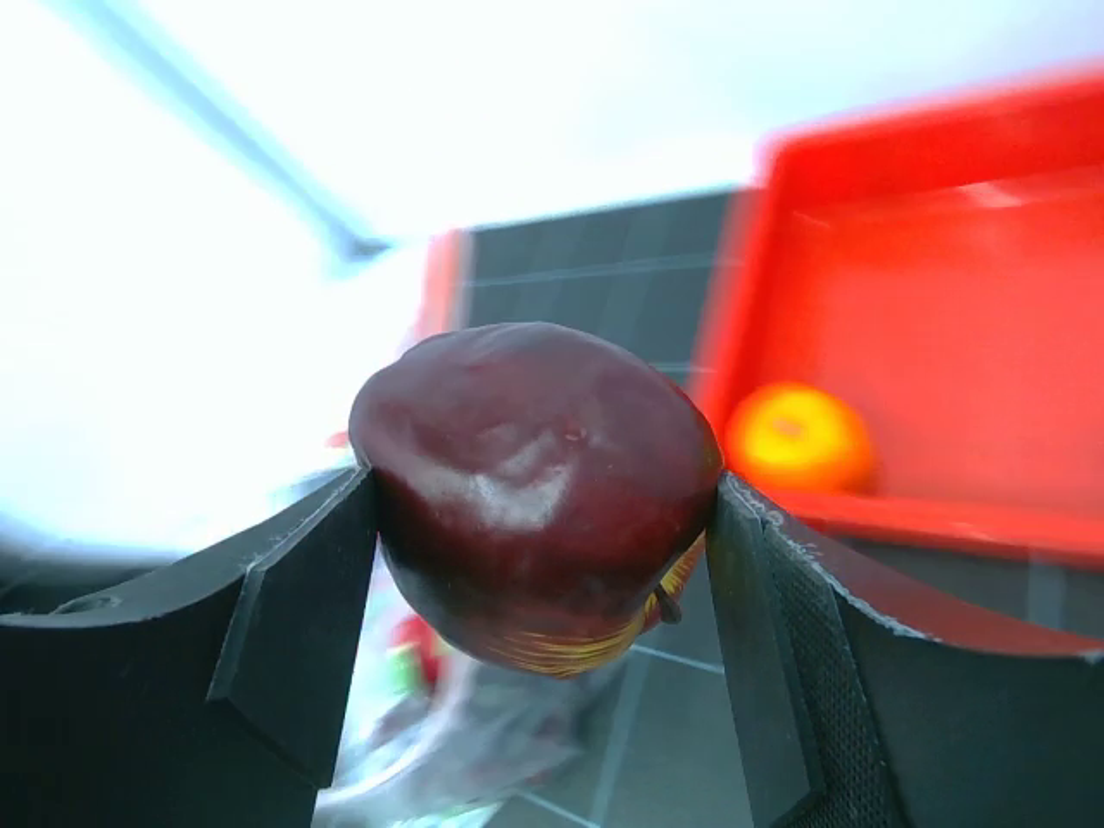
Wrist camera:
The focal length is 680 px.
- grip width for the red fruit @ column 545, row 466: 7.5 centimetres.
